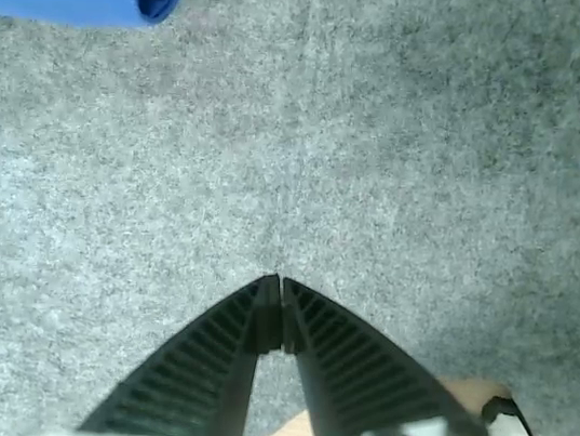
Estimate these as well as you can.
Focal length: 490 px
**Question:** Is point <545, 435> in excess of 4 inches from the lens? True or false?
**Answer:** true

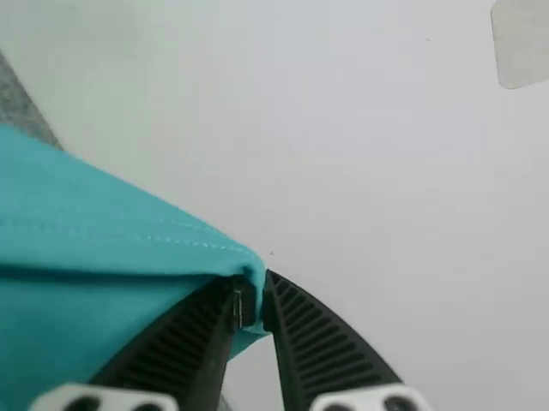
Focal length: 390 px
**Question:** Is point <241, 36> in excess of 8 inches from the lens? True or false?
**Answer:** true

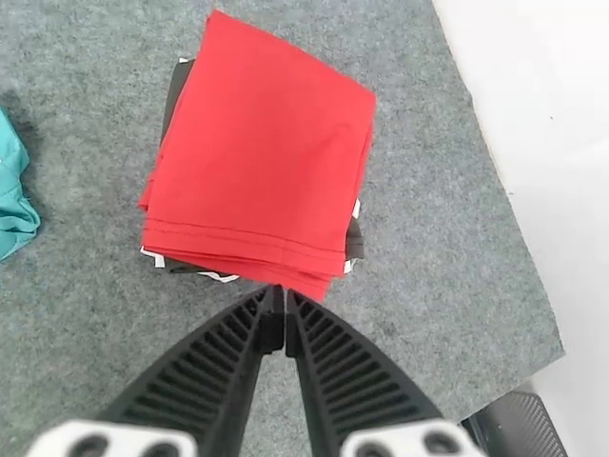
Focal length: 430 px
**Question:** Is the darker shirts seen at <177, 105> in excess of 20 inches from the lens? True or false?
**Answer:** false

